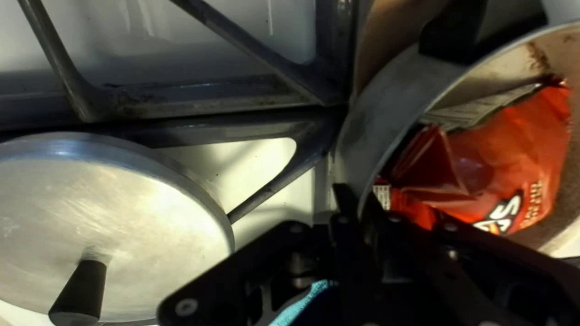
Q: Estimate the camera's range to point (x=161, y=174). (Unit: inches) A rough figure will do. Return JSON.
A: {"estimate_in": 6}
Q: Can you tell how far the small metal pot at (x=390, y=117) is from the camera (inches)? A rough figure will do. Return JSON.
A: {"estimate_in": 5}
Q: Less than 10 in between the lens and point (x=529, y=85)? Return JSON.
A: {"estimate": true}
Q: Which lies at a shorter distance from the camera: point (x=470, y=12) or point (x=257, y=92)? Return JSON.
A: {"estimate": "point (x=470, y=12)"}
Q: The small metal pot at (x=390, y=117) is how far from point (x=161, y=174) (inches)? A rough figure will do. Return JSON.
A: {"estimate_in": 4}
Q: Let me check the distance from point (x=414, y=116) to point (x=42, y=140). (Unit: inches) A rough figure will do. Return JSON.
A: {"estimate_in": 6}
